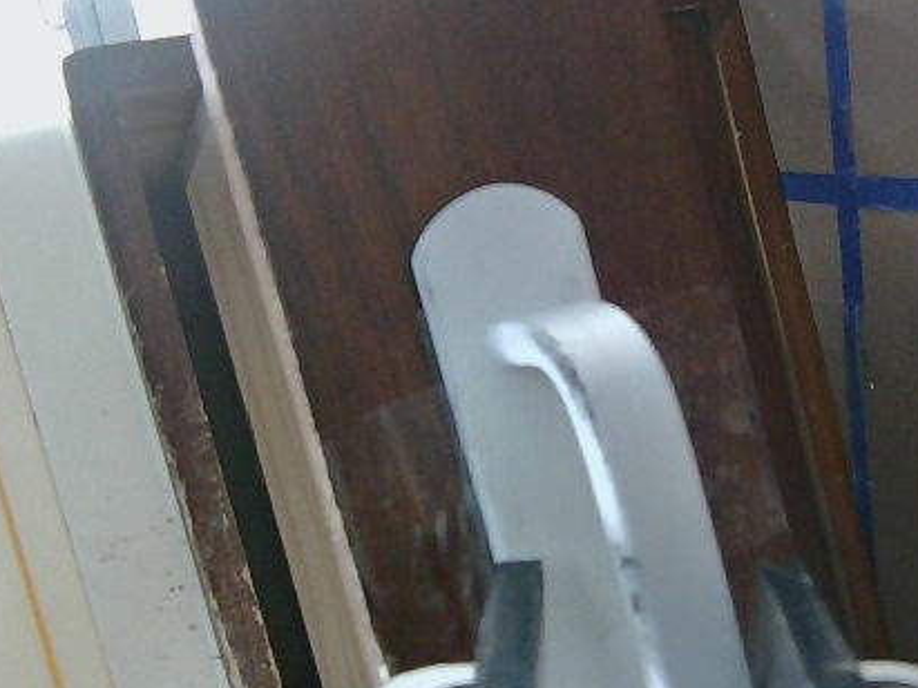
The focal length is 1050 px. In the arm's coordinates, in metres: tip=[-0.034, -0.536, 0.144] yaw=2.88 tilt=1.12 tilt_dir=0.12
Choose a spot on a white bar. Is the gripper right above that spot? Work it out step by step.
White bar: pixel (601, 463)
Where the gripper would land: right of the image
Offset right in the image ≈ 0.002 m
Offset up in the image ≈ 0.031 m
Image right, in the arm's axes = (cos(yaw), sin(yaw)) = (cos(2.88), sin(2.88)) = (-0.966, 0.259)
Image up, in the arm's axes = (-sin(yaw), cos(yaw)) = (-0.259, -0.966)
Move = offset right * image right + offset up * image up = 0.002 * (-0.966, 0.259) + 0.031 * (-0.259, -0.966) = (-0.010, -0.029) m
Target = tip + move = (-0.034, -0.536) + (-0.010, -0.029) = (-0.044, -0.565) m
Length of the move = sqrt((-0.010)^2 + (-0.029)^2) = 0.031 m
Lined up (within 0.02 m)? 0.031 >= 0.02, so no
